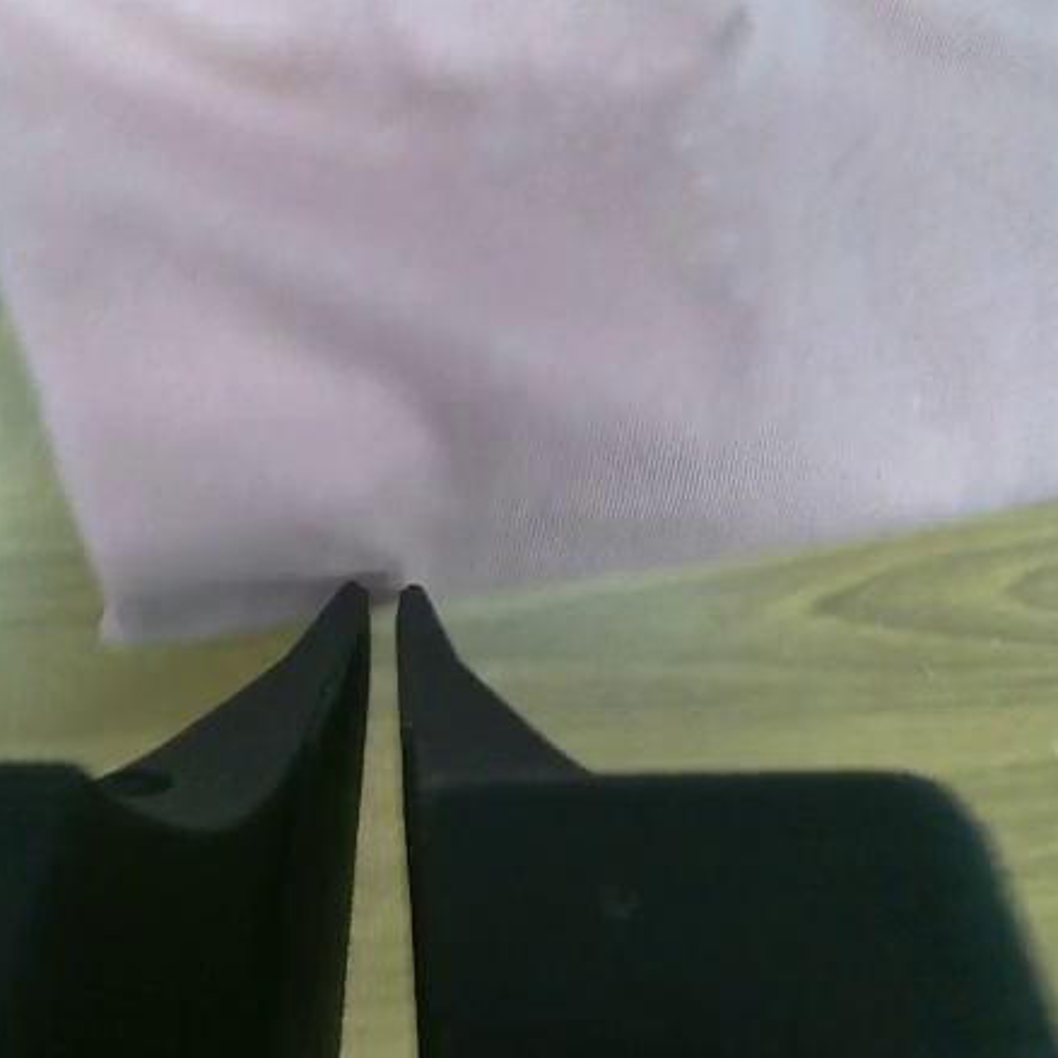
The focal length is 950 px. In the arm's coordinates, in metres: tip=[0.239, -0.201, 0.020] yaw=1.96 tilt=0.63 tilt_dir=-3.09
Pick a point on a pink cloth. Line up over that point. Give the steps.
Pink cloth: pixel (451, 244)
Where the gripper would land: (369, 570)
Gap right in the picture ≈ 0.013 m
Gap up in the picture ≈ 0.054 m
Picture right, in the arm's axes = (cos(yaw), sin(yaw)) = (cos(1.96), sin(1.96)) = (-0.379, 0.925)
Picture up, in the arm's axes = (-sin(yaw), cos(yaw)) = (-0.925, -0.379)
Move = gap right * picture right + gap up * picture up = 0.013 * (-0.379, 0.925) + 0.054 * (-0.925, -0.379) = (-0.055, -0.008) m
New position = tip + move = (0.239, -0.201) + (-0.055, -0.008) = (0.184, -0.209) m
Length of the move = sqrt((-0.055)^2 + (-0.008)^2) = 0.056 m
Lined up before the move (within 0.02 m)? 0.056 >= 0.02, so no
